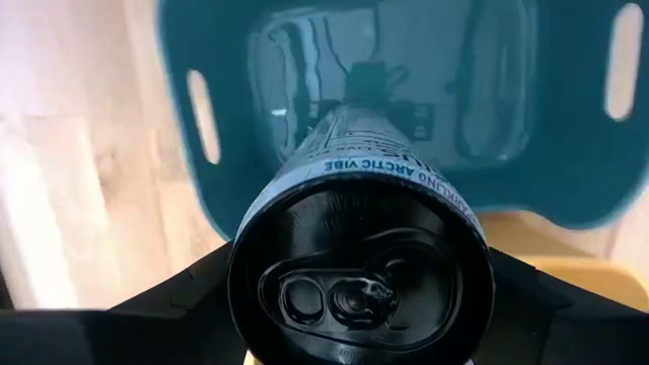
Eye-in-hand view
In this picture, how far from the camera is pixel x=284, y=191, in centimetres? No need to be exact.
Around 7 cm
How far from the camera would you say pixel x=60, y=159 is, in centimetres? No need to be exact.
Around 25 cm
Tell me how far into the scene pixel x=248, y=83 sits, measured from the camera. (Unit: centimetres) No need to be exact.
Around 22 cm
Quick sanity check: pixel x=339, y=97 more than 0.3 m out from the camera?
No
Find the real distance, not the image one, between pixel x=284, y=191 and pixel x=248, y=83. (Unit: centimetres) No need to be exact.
Around 17 cm
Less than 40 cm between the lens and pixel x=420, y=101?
Yes
